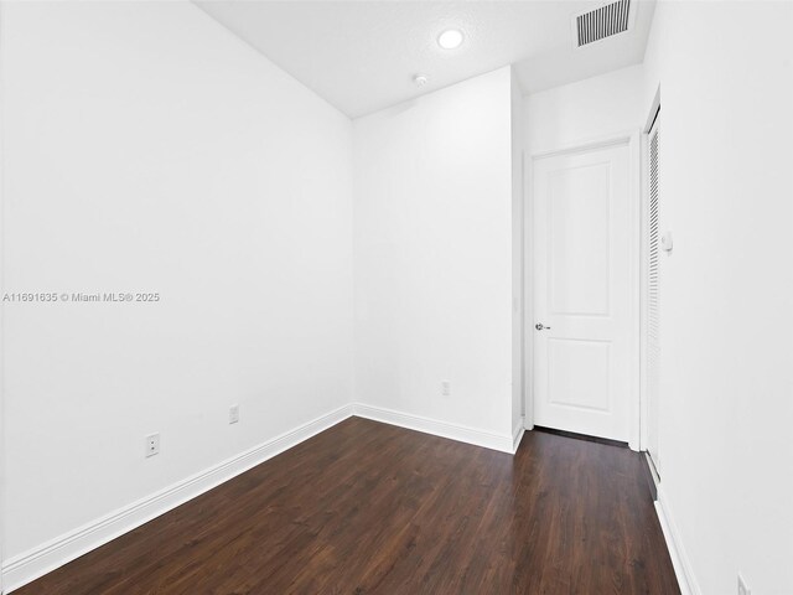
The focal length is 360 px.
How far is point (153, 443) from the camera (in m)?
1.912
